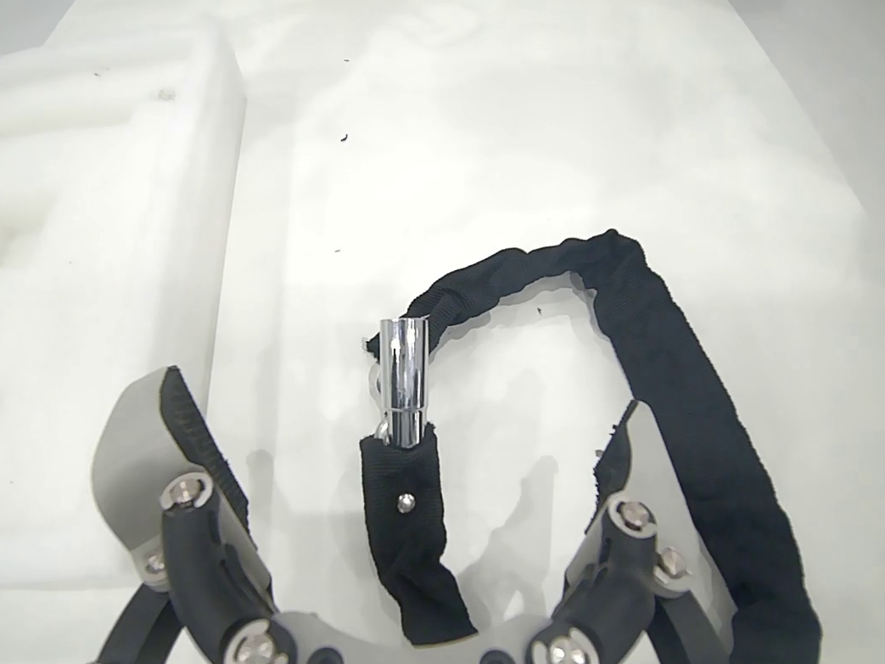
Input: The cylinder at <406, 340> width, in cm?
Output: 1.7 cm
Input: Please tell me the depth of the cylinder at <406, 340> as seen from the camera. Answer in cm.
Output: 15.0 cm
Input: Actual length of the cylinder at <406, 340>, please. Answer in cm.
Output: 4.7 cm
